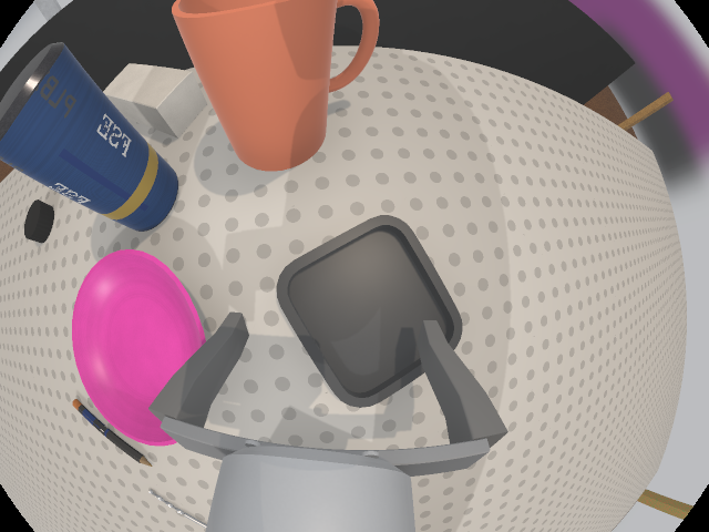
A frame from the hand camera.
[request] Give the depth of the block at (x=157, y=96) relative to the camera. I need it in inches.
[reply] ~4.6 in
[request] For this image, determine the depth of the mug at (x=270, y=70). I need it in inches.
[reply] ~3.1 in
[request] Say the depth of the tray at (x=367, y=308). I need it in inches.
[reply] ~5.9 in
